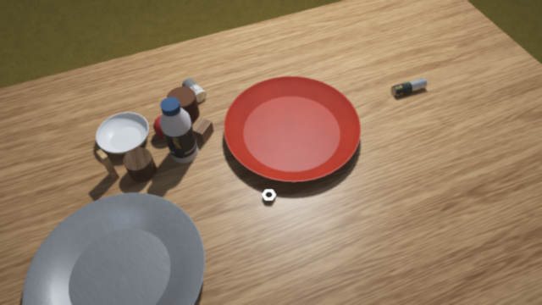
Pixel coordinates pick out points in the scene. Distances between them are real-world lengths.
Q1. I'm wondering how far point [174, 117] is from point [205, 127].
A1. About 0.101 meters

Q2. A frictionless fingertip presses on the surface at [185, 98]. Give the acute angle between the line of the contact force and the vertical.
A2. About 0 deg

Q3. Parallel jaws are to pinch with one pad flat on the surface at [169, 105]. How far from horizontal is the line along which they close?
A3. About 89 deg

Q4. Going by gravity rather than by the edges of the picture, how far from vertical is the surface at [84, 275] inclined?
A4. About 90 deg

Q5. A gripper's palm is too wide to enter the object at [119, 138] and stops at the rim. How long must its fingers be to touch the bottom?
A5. About 0.020 meters

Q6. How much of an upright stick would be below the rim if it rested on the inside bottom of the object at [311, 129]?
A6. About 0.023 meters

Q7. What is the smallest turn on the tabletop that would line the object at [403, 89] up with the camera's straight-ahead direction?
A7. About 72 deg

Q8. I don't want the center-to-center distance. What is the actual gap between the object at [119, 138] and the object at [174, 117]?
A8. About 0.045 meters

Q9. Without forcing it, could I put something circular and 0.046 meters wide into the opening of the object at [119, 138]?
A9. Yep

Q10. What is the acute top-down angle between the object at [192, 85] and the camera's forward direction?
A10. About 38 deg

